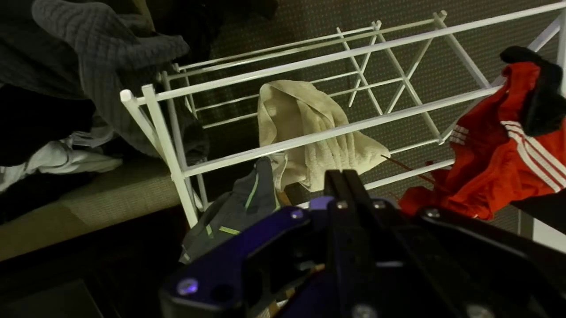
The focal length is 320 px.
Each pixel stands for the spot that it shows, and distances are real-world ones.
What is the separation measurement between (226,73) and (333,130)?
1011mm

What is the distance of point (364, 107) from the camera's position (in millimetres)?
1619

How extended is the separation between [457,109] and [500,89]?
1.167 m

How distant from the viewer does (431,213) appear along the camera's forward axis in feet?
0.396

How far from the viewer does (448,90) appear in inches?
65.52

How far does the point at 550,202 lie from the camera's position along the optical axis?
1633 mm

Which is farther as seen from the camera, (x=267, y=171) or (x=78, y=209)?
(x=78, y=209)

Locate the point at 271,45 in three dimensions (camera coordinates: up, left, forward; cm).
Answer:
(50.5, 6.2, 143.1)

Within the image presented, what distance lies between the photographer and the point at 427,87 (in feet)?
5.362

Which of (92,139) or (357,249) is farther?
(92,139)

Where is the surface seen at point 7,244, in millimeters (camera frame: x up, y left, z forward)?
(-204, 665, 779)

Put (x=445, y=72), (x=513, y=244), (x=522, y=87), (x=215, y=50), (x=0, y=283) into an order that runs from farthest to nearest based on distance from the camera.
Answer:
(x=445, y=72)
(x=215, y=50)
(x=0, y=283)
(x=522, y=87)
(x=513, y=244)

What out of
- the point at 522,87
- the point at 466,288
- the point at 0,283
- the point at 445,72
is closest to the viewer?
the point at 466,288

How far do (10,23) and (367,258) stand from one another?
0.776m

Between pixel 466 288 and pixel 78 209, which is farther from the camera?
pixel 78 209

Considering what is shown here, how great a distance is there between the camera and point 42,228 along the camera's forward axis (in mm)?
785

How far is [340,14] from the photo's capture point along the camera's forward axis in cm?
145.7

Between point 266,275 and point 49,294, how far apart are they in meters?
0.773

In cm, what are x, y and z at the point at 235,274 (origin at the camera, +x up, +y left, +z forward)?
(-3.2, 1.4, 9.1)

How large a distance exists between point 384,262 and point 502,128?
0.585 metres

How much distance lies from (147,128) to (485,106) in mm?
567

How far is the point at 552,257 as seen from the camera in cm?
9.7

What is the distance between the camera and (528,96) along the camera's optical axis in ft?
1.861
